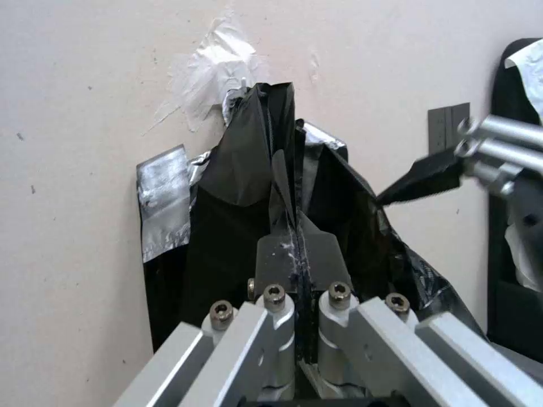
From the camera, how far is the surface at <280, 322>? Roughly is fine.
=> around 4 inches
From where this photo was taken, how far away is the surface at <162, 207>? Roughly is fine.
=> around 13 inches
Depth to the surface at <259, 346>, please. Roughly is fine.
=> around 3 inches
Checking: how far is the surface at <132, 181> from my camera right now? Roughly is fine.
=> around 13 inches
